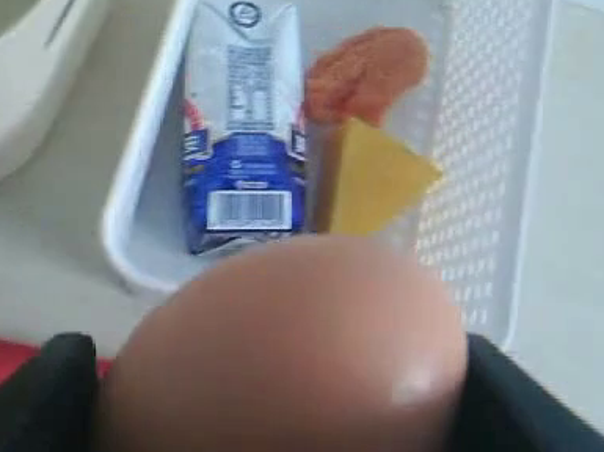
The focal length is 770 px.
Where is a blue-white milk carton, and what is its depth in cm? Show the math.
Pixel: (243, 129)
Edge pixels: (184, 127), (303, 127)
Span in the image = 303 - 184 = 119 px
Real span: about 5.0 cm
Distance from the camera = focal length * real span / span in the image = 770 * 5.0 / 119 = 32.4 cm
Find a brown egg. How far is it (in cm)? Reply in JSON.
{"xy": [281, 402], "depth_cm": 9.1}
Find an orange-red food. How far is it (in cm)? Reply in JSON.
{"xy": [364, 71], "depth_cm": 35.6}
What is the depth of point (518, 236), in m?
0.280
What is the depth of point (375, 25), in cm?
39.6
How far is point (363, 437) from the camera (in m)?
0.092
